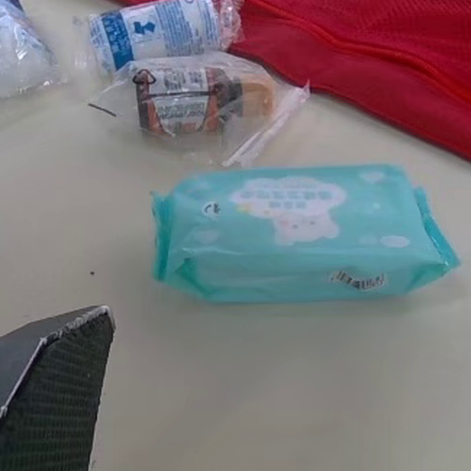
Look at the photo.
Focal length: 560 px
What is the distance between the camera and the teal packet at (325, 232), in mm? 191mm
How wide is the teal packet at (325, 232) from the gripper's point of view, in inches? 2.0in
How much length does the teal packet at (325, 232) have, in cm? 10.0cm
